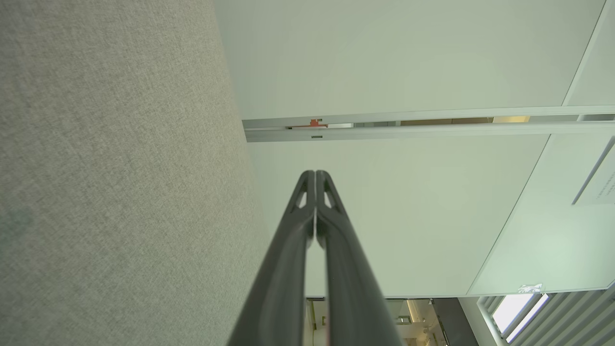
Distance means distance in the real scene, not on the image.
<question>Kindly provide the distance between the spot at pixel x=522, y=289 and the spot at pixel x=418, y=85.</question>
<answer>45.3 inches.</answer>
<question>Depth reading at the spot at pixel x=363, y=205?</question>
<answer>34.6 inches.</answer>
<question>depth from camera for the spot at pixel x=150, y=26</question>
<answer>7.6 inches.</answer>
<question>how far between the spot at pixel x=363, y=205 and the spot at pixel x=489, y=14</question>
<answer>25.8 inches.</answer>
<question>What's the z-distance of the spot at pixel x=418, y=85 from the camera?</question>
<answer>25.7 inches.</answer>
